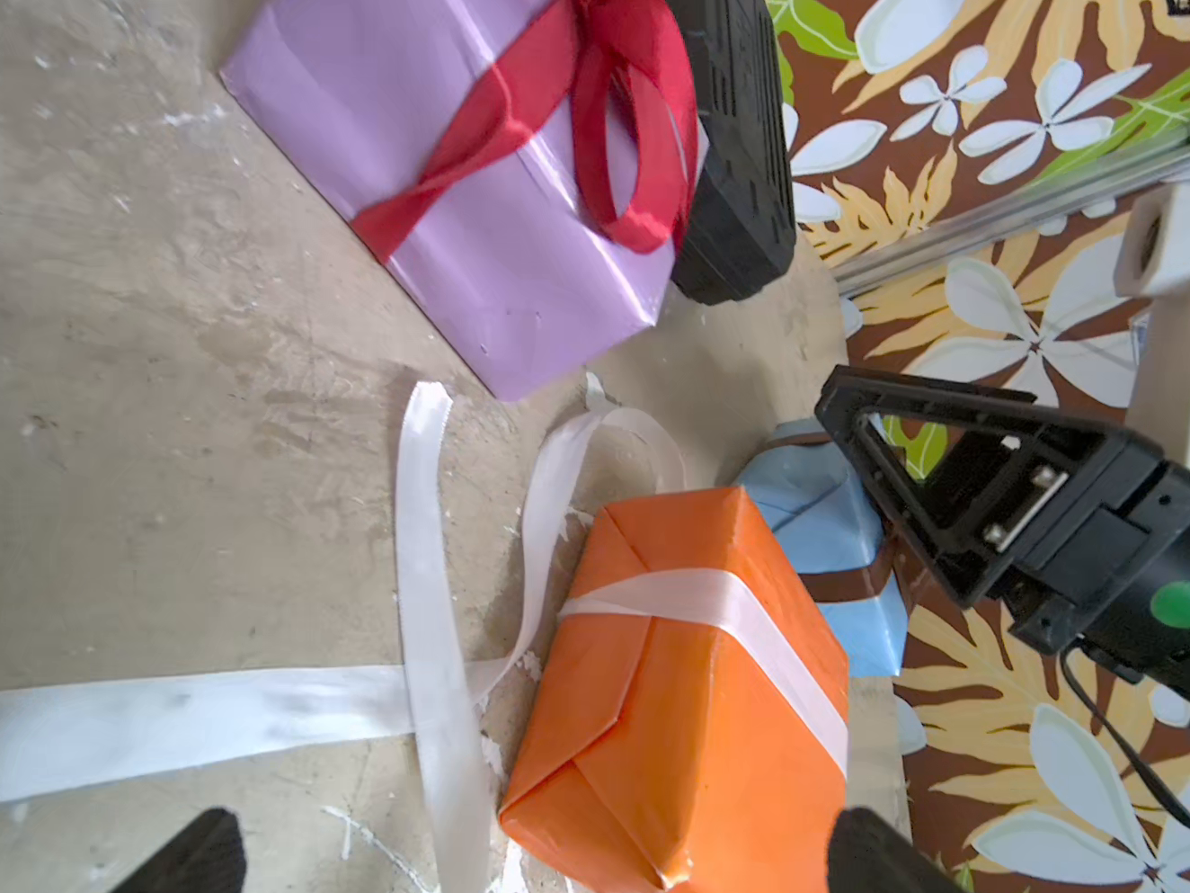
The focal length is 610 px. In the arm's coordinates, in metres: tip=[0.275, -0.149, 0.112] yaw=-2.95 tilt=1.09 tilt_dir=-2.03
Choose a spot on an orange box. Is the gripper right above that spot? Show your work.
Orange box: pixel (679, 788)
Where the gripper would land: (254, 794)
Gap right in the image ≈ 0.093 m
Gap up in the image ≈ -0.001 m
Image right, in the arm's axes = (cos(yaw), sin(yaw)) = (cos(-2.95), sin(-2.95)) = (-0.982, -0.190)
Image up, in the arm's axes = (-sin(yaw), cos(yaw)) = (0.190, -0.982)
Move = gap right × image right + gap up × image up = 0.093 × (-0.982, -0.190) + (-0.001) × (0.190, -0.982) = (-0.092, -0.017) m
Goal = tip + move = (0.275, -0.149) + (-0.092, -0.017) = (0.183, -0.166) m
Length of the move = √((-0.092)² + (-0.017)²) = 0.094 m
Lined up (within 0.02 m)? 0.094 ≥ 0.02, so no
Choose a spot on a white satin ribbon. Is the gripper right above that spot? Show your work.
White satin ribbon: pixel (703, 596)
Where the gripper would land: (254, 794)
Gap right in the image ≈ 0.117 m
Gap up in the image ≈ 0.055 m
Image right, in the arm's axes = (cos(yaw), sin(yaw)) = (cos(-2.95), sin(-2.95)) = (-0.982, -0.190)
Image up, in the arm's axes = (-sin(yaw), cos(yaw)) = (0.190, -0.982)
Move = gap right × image right + gap up × image up = 0.117 × (-0.982, -0.190) + 0.055 × (0.190, -0.982) = (-0.104, -0.076) m
Goal = tip + move = (0.275, -0.149) + (-0.104, -0.076) = (0.171, -0.225) m
Length of the move = √((-0.104)² + (-0.076)²) = 0.129 m
Lined up (within 0.02 m)? 0.129 ≥ 0.02, so no
